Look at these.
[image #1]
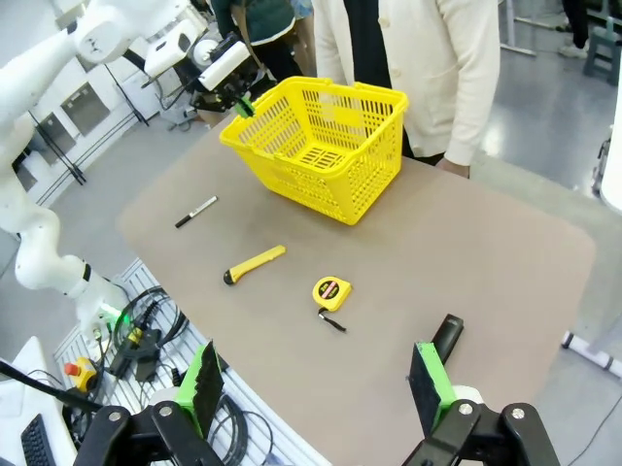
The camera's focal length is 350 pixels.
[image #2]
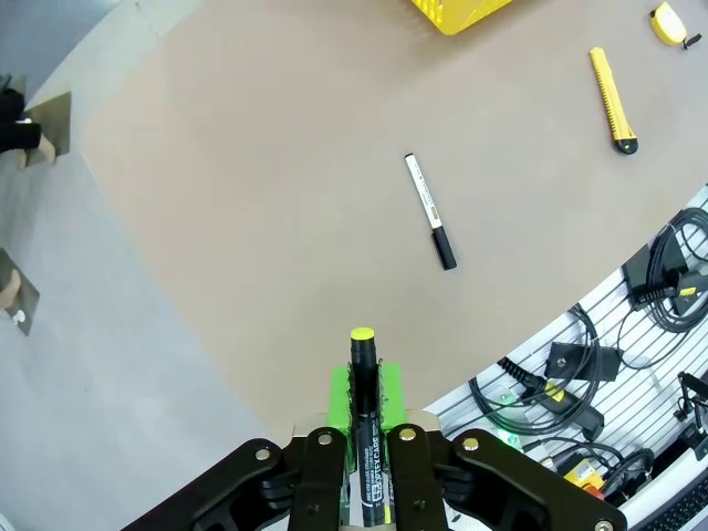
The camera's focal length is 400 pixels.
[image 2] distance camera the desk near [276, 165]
about 44.9 centimeters
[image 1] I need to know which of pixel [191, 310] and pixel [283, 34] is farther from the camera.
pixel [283, 34]
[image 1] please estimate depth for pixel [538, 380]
about 43.1 centimeters
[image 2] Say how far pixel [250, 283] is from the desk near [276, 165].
about 14.3 centimeters
